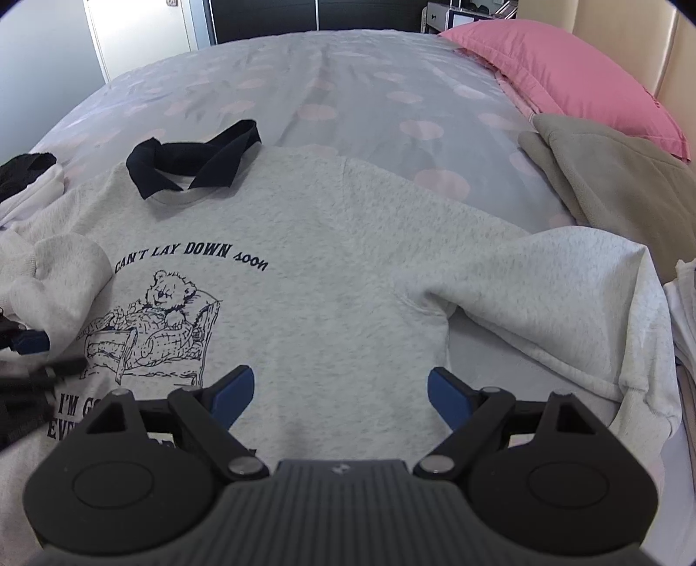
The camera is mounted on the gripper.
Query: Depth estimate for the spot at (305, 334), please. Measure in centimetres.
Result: 24.8
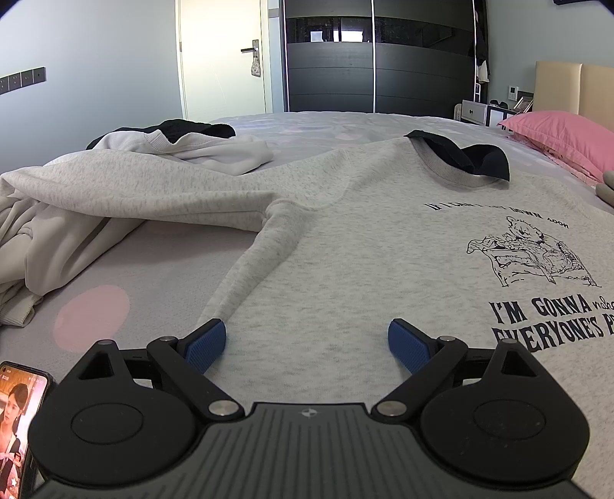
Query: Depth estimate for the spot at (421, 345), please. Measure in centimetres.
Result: 10.3
